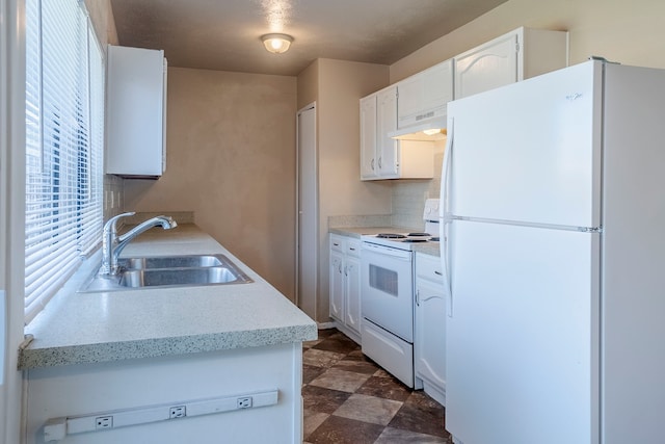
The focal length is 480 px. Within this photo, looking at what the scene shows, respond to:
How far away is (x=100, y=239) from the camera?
2.80m

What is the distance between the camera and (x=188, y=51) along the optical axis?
4.18m

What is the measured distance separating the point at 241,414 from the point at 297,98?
4284mm

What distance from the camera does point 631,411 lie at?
166 cm

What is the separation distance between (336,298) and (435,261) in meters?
1.74

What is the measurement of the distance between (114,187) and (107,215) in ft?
1.84

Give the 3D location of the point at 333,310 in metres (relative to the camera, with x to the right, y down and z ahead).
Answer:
(0.00, 0.81, 4.42)

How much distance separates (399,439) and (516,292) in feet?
3.47

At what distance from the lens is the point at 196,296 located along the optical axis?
57.6 inches

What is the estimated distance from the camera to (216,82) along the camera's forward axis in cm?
483

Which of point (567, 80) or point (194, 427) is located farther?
point (567, 80)

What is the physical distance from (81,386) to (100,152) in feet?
6.28

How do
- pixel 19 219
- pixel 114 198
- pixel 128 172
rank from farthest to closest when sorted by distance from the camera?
pixel 114 198
pixel 128 172
pixel 19 219

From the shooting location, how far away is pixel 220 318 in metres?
1.21

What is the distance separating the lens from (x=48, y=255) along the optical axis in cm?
140

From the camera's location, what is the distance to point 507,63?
8.63ft

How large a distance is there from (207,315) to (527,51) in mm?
2188

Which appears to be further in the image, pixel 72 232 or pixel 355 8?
pixel 355 8

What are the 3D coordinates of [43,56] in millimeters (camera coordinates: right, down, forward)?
(-802, -458, 1340)

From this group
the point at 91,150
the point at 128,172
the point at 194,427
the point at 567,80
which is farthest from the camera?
the point at 128,172

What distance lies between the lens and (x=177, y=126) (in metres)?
4.71

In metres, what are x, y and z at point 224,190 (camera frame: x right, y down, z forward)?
(-1.09, -0.32, 4.90)

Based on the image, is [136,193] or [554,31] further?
[136,193]
